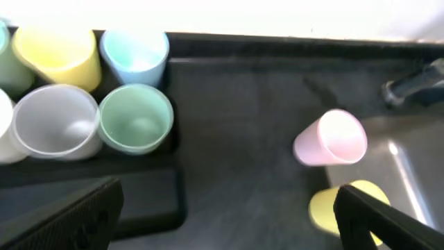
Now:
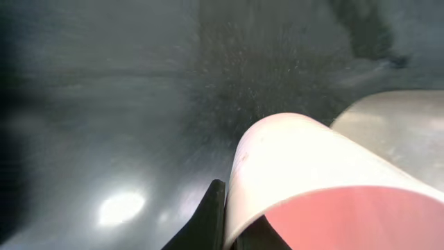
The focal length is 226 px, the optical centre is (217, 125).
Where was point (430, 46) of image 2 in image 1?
[351, 103]
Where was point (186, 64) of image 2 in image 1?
[253, 119]
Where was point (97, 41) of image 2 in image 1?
[214, 111]
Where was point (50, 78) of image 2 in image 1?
[196, 129]
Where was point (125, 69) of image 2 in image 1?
[228, 123]
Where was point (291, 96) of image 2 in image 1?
[301, 129]
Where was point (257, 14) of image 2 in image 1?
[276, 95]
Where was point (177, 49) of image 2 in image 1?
[248, 112]
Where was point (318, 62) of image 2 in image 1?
[308, 113]
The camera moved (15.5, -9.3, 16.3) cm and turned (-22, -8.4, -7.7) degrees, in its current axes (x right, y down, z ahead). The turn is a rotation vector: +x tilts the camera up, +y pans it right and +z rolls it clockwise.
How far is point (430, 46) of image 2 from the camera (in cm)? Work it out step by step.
Same point in image 1: (351, 103)
Lens distortion: small
With the camera's turn undone = (351, 103) rotated by (22, 8.4, 7.7) degrees = (429, 25)
Disparity in y = 25 - 46 = -21 px
Pixels from centre = 25 - 125 = -100 px
Depth = (focal length * move down - pixels from centre * move ahead) / disparity = (226 * (-9.3) - (-100) * 16.3) / (-21) = (-2101.8 - (-1630)) / (-21) = -471.8 / (-21) = 22.5 cm
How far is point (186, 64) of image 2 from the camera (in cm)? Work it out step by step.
Same point in image 1: (253, 119)
Lens distortion: small
With the camera's turn undone = (253, 119) rotated by (22, 8.4, 7.7) degrees = (300, 33)
Disparity in x = 300 - 186 = 114 px
Pixels from centre = 300 - 217 = 83 px
Depth = (focal length * move right - pixels from centre * move ahead) / disparity = (226 * 15.5 - 83 * 16.3) / 114 = (3503 - 1352.9) / 114 = 2150.1 / 114 = 18.9 cm
